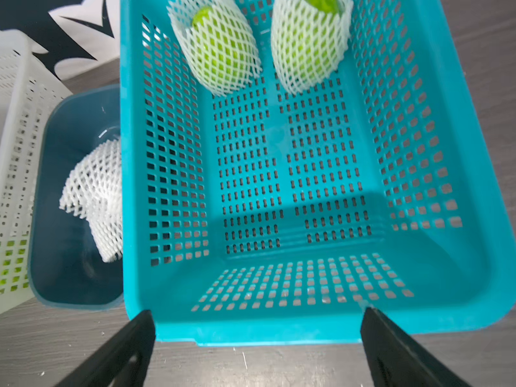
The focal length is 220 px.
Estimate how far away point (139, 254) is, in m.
0.18
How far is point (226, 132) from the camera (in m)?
0.29
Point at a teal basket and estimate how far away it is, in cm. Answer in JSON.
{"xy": [488, 234], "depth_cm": 11.9}
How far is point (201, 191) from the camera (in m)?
0.27
